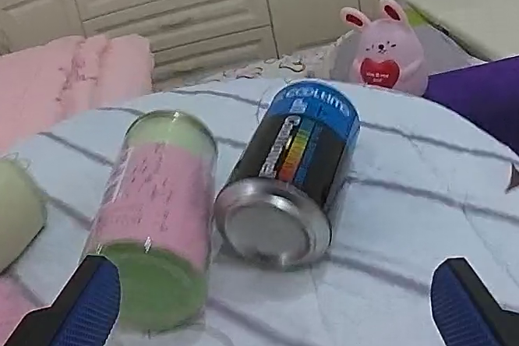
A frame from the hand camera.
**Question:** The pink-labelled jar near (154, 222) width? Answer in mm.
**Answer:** 59 mm

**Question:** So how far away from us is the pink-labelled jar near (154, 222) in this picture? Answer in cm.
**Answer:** 22.3 cm

